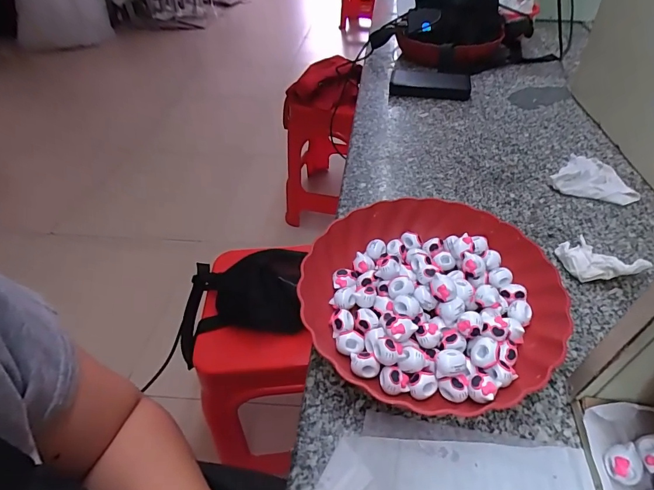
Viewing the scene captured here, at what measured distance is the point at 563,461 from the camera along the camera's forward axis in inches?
10.99

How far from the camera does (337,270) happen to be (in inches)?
16.16

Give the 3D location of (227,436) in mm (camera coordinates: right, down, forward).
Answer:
(-185, 364, 754)

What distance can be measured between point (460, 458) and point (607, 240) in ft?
1.141

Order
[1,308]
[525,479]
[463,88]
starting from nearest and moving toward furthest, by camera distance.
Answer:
[1,308], [525,479], [463,88]

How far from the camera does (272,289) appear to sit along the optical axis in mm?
736

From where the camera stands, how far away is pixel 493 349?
0.308 metres

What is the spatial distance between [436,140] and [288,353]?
1.461 feet

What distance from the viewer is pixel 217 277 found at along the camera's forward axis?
757 millimetres

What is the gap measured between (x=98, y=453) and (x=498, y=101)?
0.836 m

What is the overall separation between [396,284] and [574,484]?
0.678ft

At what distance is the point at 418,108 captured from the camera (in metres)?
0.755

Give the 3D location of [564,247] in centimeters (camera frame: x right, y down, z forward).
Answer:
(27.8, 0.2, 42.5)

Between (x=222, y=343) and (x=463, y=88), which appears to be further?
(x=463, y=88)

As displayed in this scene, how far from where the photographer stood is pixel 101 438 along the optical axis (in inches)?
12.06

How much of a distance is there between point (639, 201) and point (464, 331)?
0.389m

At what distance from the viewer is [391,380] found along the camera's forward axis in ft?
1.042

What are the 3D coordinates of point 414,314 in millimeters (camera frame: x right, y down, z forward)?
(82, 65, 352)

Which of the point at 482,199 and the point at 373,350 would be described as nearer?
the point at 373,350

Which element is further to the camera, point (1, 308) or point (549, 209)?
point (549, 209)

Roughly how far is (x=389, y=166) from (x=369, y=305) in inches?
11.49

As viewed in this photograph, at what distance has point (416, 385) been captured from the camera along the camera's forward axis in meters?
0.314

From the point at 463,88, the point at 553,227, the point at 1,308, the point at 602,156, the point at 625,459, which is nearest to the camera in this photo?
the point at 1,308
